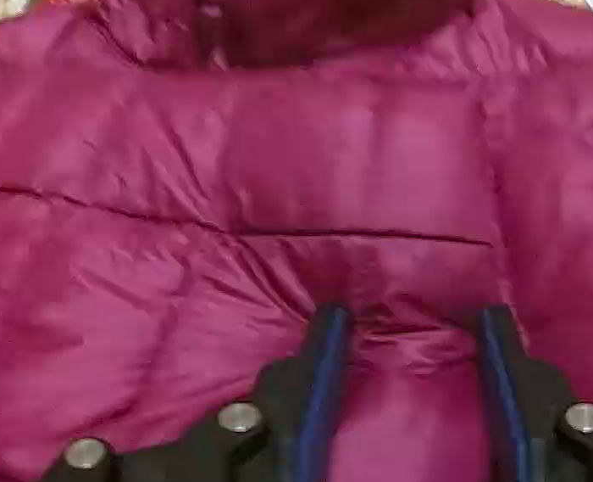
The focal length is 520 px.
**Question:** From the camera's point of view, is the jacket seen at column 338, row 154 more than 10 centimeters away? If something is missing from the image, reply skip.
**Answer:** yes

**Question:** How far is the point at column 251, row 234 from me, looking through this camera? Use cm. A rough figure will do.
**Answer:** about 15 centimeters

